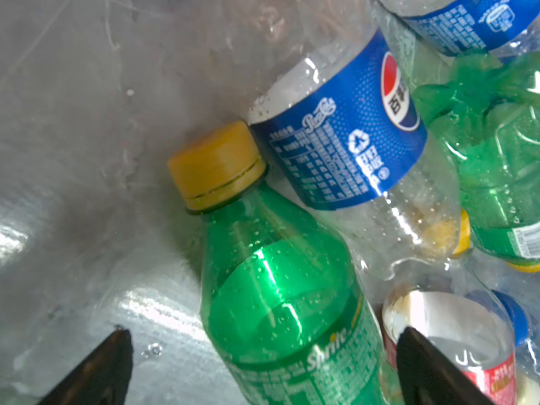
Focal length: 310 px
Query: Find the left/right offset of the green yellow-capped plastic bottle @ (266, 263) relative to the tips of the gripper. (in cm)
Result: Right by 0.1 cm.
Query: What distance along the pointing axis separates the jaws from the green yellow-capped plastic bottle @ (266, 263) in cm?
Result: 1.2 cm.
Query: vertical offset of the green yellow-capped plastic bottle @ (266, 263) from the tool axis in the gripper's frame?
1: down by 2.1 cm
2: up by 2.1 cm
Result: 2
